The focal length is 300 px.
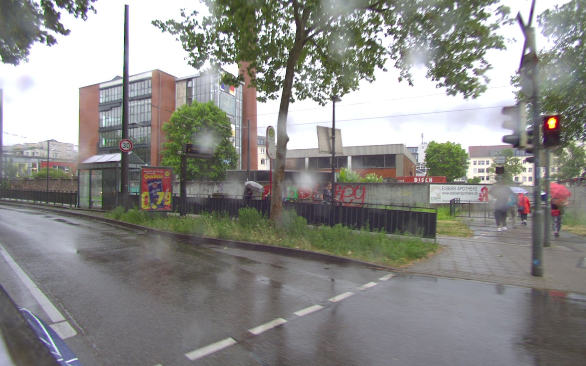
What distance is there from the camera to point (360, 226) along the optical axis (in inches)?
375

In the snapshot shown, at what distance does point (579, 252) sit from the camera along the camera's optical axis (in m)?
7.47

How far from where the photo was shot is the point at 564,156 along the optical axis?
47929mm

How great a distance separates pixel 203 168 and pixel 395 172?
23.1 metres

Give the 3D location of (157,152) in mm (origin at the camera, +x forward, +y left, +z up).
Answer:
(43591, 18807, 4051)

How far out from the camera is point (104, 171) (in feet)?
54.5

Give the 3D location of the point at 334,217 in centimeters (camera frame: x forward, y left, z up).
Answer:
(993, -152, -112)

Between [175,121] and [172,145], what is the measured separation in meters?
3.00

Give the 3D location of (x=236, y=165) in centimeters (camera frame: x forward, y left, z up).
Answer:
(4077, 699, 220)

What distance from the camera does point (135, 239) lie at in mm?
12289

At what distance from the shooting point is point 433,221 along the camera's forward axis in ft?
28.2

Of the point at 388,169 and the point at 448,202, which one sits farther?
the point at 388,169

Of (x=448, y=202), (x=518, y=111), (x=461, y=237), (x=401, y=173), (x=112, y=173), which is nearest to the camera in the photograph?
(x=518, y=111)

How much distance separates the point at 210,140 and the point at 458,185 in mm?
27915

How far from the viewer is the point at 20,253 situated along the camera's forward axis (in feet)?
23.2

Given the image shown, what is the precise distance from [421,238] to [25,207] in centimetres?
2641

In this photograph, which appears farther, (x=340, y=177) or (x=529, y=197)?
(x=340, y=177)

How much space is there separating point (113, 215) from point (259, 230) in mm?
8917

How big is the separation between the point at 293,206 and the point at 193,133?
30.8 meters

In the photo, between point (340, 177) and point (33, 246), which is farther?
point (340, 177)

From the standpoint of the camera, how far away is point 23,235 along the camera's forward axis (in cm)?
982

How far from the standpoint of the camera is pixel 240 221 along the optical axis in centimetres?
1077

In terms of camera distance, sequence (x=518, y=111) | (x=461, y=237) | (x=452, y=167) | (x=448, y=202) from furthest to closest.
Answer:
1. (x=452, y=167)
2. (x=448, y=202)
3. (x=461, y=237)
4. (x=518, y=111)
